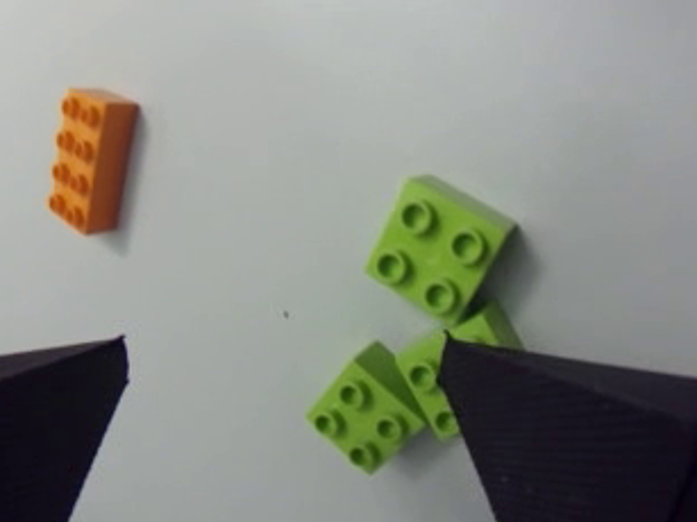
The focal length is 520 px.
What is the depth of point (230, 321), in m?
0.205
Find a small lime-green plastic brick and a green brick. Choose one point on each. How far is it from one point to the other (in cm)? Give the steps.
Small lime-green plastic brick: at (443, 237), depth ≈ 13.3 cm
Green brick: at (489, 327), depth ≈ 12.8 cm
Offset across the image ≈ 2.7 cm
Depth offset = 13.3 − 12.8 = 0.5 cm
Distance = √(offset across the image² + depth offset²) = √(2.7² + 0.5²) = 2.7 cm
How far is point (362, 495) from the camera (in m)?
0.180
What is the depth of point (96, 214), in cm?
22.6
